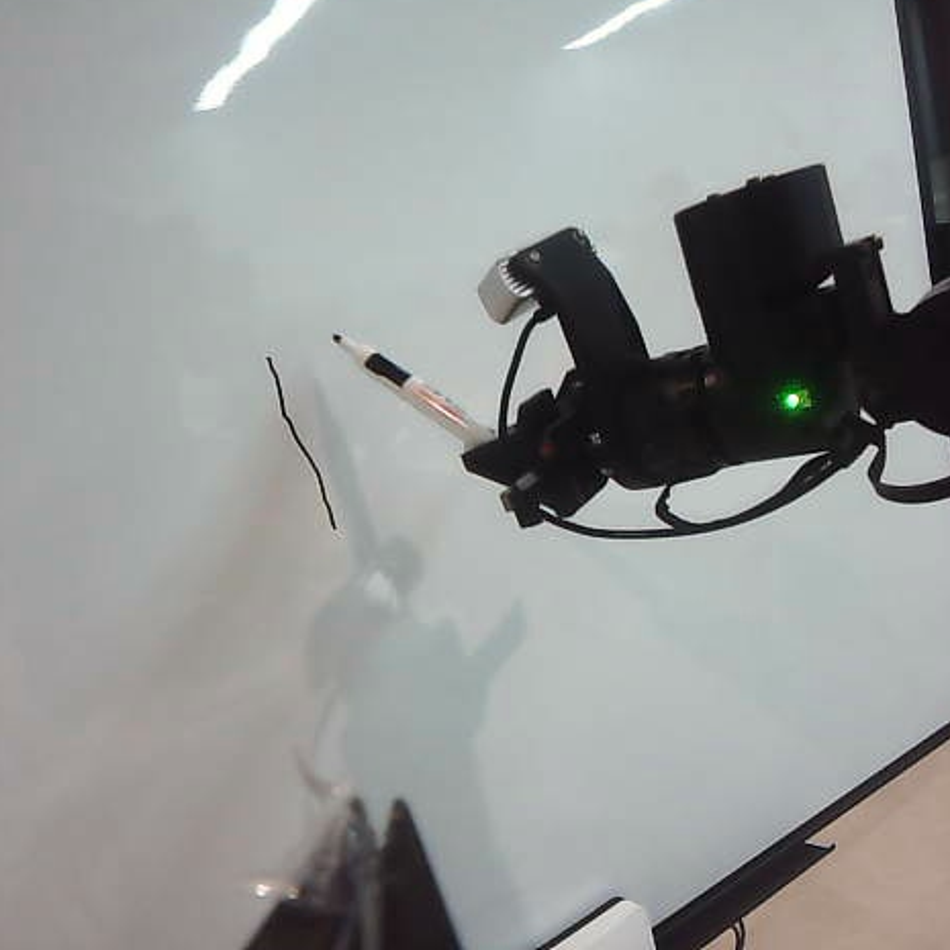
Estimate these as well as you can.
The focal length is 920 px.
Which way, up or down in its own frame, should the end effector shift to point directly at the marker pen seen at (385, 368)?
In the tool frame, pointing straight at the marker pen seen at (385, 368) requires the gripper to move down.
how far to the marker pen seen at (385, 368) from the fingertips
Straight-line range from the fingertips to the marker pen seen at (385, 368): 438 millimetres.
